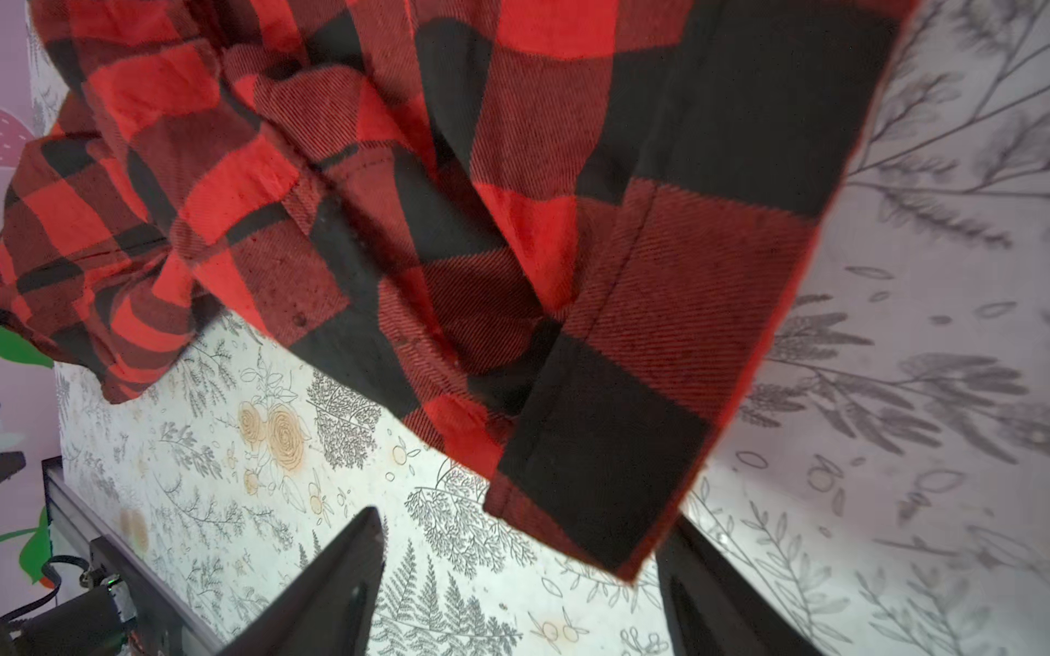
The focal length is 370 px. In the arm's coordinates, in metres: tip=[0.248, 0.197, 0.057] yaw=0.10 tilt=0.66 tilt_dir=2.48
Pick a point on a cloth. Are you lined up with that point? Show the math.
Cloth: at (505, 203)
Spot straight below the gripper: (579, 461)
Error right in the image ~ -0.013 m
Error up in the image ~ 0.083 m
Image right, in the arm's axes = (cos(yaw), sin(yaw)) = (cos(0.10), sin(0.10)) = (0.995, 0.100)
Image up, in the arm's axes = (-sin(yaw), cos(yaw)) = (-0.100, 0.995)
Move = error right * image right + error up * image up = -0.013 * (0.995, 0.100) + 0.083 * (-0.100, 0.995) = (-0.021, 0.081) m
New position = tip + move = (0.248, 0.197) + (-0.021, 0.081) = (0.227, 0.278) m
Distance to move = sqrt((-0.021)**2 + 0.081**2) = 0.084 m
Lined up (within 0.02 m)? 0.084 >= 0.02, so no
